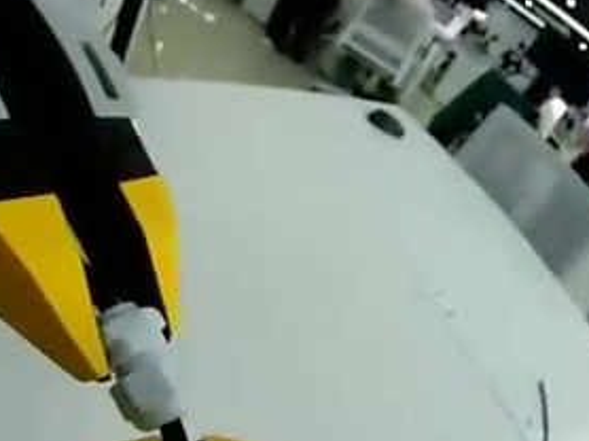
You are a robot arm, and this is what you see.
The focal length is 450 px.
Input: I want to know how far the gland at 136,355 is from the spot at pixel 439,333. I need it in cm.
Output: 50.9 cm
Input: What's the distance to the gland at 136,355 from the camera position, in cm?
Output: 10.1 cm
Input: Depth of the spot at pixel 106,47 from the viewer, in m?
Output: 0.145 m
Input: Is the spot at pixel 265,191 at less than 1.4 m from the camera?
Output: yes
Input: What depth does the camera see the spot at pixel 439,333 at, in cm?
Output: 54.3 cm
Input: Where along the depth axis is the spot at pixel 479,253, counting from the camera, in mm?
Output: 797 mm
